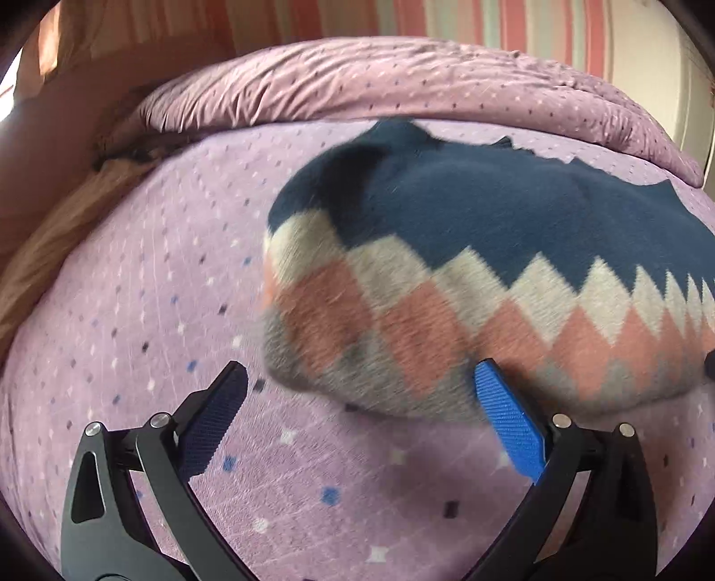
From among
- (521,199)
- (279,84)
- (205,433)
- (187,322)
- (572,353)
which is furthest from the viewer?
(279,84)

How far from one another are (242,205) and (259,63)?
457 millimetres

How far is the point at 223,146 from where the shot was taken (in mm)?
456

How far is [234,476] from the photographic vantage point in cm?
10.2

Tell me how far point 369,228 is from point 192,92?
68.6 centimetres

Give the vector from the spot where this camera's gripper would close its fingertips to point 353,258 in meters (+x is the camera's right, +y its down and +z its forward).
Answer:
(-0.002, -0.048, 0.002)

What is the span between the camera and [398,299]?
12.3cm

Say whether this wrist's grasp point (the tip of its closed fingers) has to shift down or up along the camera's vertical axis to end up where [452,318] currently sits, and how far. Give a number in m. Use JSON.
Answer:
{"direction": "up", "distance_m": 0.020}

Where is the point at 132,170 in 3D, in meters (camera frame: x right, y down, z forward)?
(-0.563, -0.289, 0.475)

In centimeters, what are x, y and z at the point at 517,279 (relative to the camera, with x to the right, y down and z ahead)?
(8.4, -0.3, 12.8)

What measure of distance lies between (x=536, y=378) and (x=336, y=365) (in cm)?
9.0

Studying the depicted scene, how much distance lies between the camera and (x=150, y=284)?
0.688 ft

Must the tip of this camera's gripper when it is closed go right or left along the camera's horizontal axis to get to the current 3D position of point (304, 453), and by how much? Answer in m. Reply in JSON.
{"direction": "left", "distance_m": 0.025}

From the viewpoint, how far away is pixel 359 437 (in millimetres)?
115

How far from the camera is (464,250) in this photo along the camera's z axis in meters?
0.142

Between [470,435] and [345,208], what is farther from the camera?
[345,208]

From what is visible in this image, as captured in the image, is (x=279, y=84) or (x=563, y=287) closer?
(x=563, y=287)

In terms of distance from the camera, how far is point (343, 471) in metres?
0.104

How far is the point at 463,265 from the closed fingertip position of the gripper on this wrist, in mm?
72

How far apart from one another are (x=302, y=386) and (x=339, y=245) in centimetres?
7.0

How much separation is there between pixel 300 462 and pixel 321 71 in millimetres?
596

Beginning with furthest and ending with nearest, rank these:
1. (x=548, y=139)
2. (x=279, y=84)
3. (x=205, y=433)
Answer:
(x=279, y=84), (x=548, y=139), (x=205, y=433)

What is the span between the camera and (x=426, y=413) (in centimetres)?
10.7

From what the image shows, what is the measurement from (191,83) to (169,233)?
0.555 m

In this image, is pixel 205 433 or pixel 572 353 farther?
pixel 572 353

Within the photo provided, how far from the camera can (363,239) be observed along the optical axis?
0.146m

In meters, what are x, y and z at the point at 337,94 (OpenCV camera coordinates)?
(-0.038, -0.363, 0.433)
